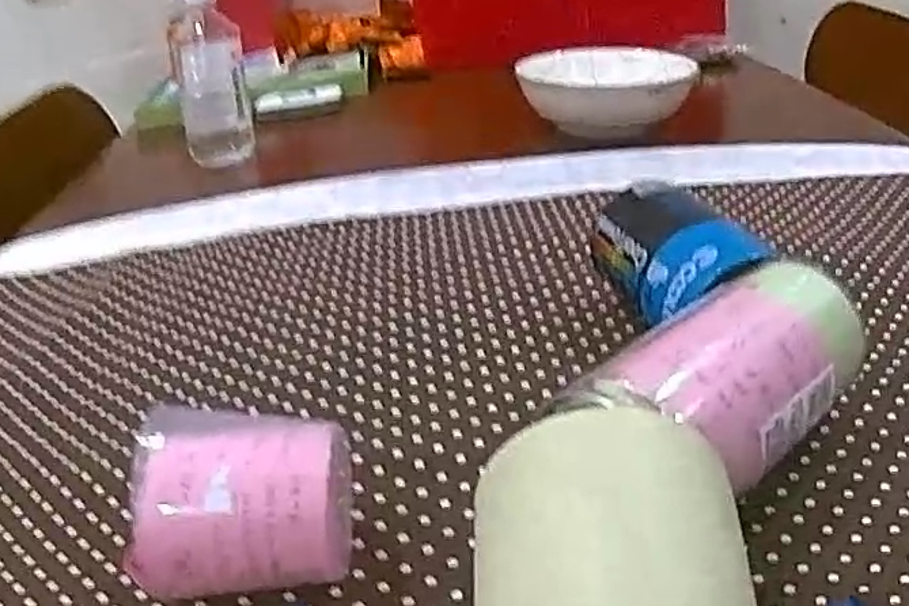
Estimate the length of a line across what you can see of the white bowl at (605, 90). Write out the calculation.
Physical size ≈ 14.5 cm
Edge pixels: (525, 93), (688, 93)
Size in the image = 688 − 525 = 163 px
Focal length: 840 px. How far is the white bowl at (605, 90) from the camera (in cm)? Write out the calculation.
Distance = focal length × physical size / size in the image = 840 × 14.5 / 163 = 74.7 cm
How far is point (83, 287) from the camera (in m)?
0.511
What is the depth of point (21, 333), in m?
0.460
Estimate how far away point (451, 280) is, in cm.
48.5
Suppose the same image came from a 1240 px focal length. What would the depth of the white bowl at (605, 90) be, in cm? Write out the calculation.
Distance = focal length × physical size / size in the image = 1240 × 14.5 / 163 = 110.3 cm
